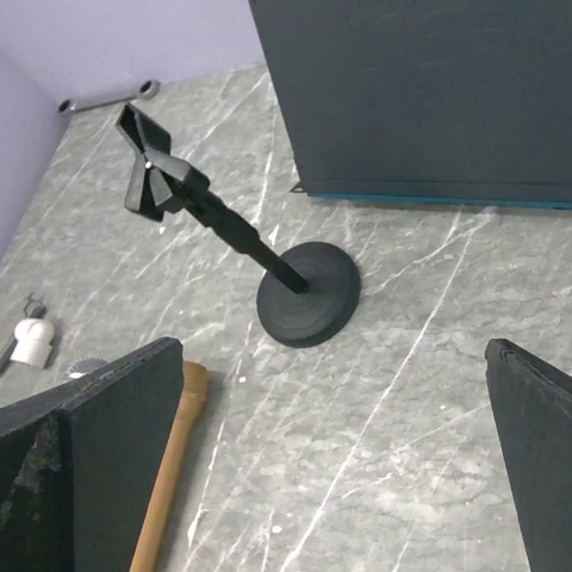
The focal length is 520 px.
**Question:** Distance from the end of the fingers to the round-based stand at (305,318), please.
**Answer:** Roughly 13 inches.

